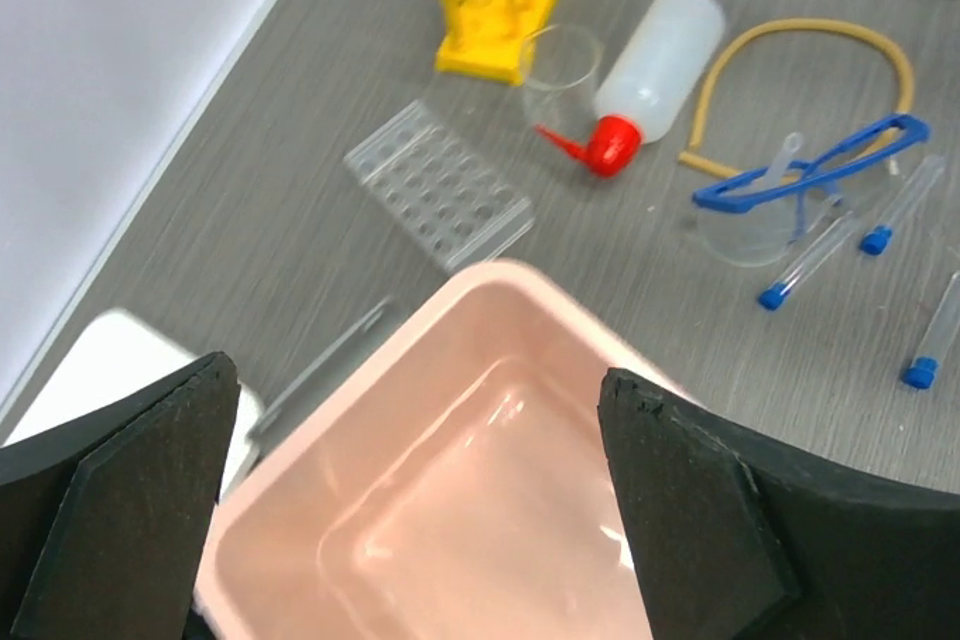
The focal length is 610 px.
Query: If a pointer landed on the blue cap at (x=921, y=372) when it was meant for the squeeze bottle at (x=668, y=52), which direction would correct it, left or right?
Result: Left.
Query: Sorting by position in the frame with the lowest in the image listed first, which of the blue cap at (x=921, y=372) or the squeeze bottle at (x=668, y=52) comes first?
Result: The blue cap.
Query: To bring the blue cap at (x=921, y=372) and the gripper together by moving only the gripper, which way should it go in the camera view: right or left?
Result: Right.
